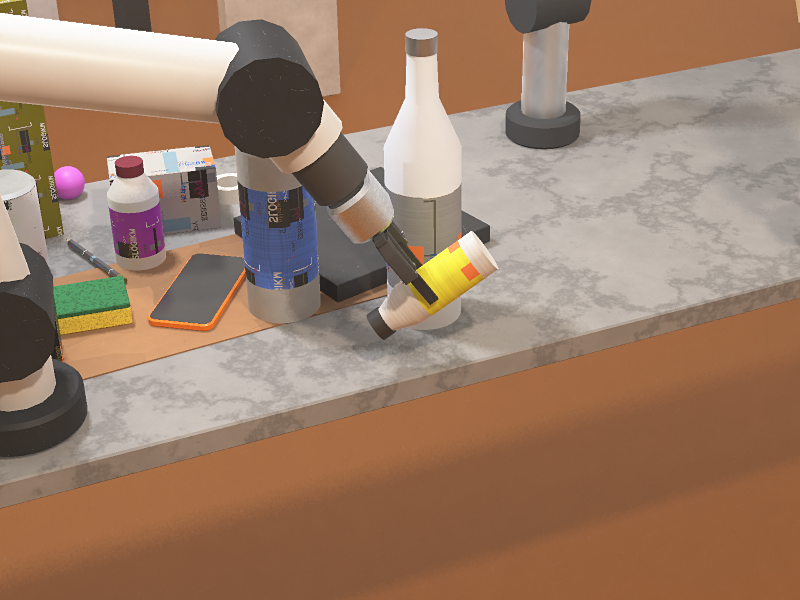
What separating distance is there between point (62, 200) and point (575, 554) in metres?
0.91

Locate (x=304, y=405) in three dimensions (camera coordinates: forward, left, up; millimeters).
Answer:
(1288, 90, -99)

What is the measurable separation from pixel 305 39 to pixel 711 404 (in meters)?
1.59

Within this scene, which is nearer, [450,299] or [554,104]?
[450,299]

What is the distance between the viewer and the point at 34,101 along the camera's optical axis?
110.7 centimetres

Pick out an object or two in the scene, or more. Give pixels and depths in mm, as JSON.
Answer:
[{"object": "bottle", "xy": [135, 216], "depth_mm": 1478}, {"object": "ball", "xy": [69, 182], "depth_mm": 1645}]

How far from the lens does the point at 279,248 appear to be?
136.5 cm

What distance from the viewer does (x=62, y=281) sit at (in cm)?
149.3

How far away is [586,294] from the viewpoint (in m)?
1.45

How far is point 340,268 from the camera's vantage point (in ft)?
4.80

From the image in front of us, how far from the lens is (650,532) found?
6.764 feet

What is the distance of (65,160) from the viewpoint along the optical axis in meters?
3.25

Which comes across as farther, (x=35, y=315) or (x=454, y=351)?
(x=454, y=351)

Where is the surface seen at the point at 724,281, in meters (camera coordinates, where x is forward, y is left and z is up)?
(1.471, -0.348, 0.020)

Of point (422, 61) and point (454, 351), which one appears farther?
point (454, 351)

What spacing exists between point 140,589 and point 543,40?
0.96 metres

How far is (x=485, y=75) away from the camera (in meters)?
3.67

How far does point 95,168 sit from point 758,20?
1994 millimetres
